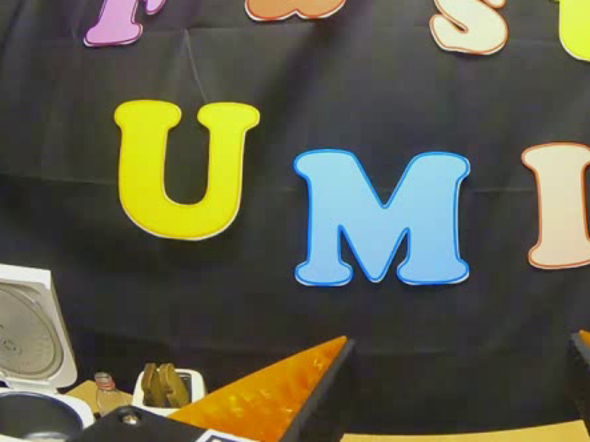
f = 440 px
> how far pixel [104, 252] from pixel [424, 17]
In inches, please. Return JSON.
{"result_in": 35.6}
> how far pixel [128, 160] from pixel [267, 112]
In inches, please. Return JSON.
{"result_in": 12.8}
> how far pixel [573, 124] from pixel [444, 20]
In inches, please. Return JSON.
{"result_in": 15.4}
